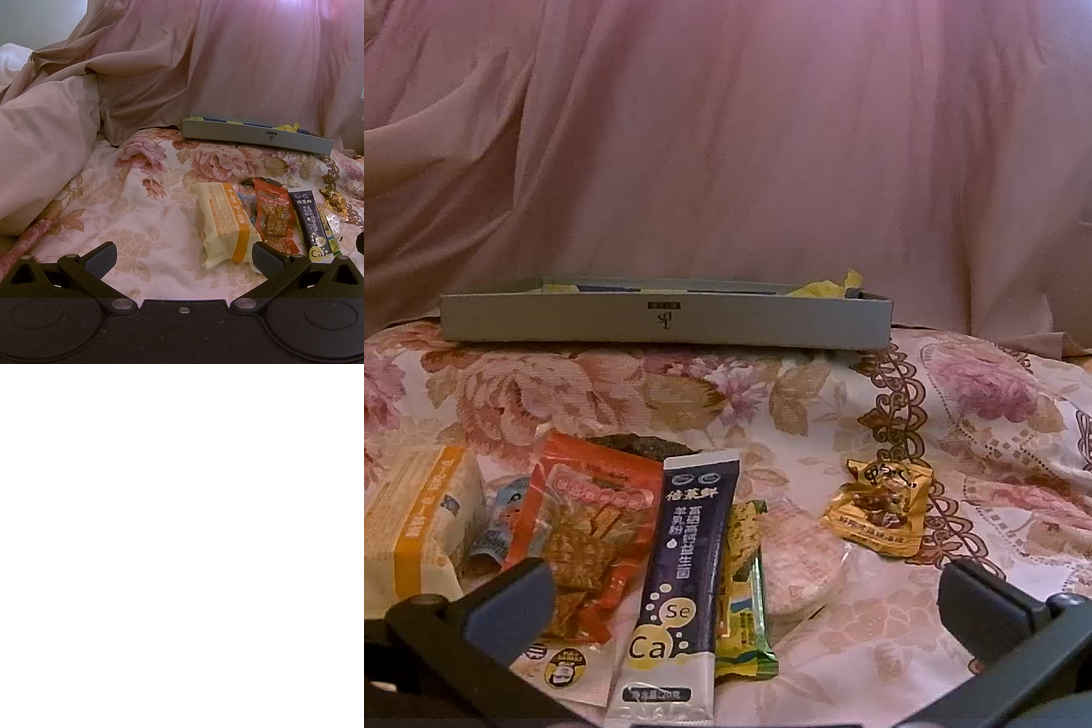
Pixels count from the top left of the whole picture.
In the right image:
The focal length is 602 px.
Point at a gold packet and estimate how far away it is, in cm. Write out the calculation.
Location: (880, 506)
Edges: (835, 498), (925, 513)
Size in pixels = sqrt((925 - 835)**2 + (513 - 498)**2) = 91 px
Actual size ~ 5.8 cm
Distance = focal length * actual size / size in pixels = 602 * 5.8 / 91 = 38.4 cm
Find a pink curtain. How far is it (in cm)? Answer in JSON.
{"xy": [783, 101], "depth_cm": 61.4}
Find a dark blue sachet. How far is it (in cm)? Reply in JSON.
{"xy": [686, 570], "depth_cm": 26.8}
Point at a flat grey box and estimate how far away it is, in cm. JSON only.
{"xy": [661, 323], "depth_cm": 42.2}
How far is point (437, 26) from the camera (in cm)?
52.3
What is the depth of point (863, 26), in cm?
58.0
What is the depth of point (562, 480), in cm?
32.2
